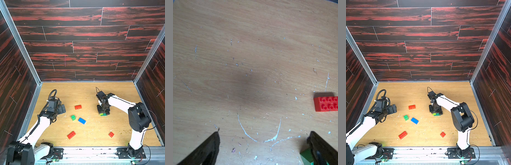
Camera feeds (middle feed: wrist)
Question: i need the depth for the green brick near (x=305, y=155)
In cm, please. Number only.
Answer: 18

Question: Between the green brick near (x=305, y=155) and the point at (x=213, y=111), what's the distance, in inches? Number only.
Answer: 8

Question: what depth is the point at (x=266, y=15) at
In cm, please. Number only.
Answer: 28

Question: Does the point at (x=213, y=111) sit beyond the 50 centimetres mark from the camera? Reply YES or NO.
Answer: NO

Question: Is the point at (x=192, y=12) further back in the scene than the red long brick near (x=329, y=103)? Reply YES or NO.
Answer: YES

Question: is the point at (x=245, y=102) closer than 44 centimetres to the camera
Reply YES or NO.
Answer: YES

